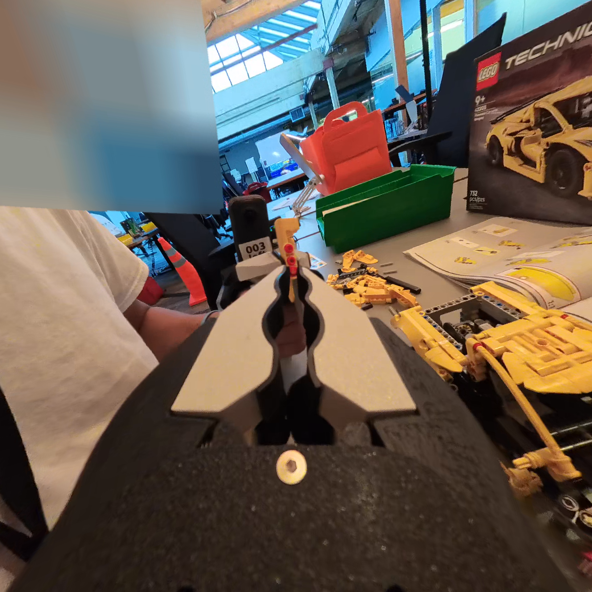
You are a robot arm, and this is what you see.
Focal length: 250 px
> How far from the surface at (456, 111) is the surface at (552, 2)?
409.7cm
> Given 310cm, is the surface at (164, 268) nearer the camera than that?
No
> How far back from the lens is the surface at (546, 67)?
34.5cm
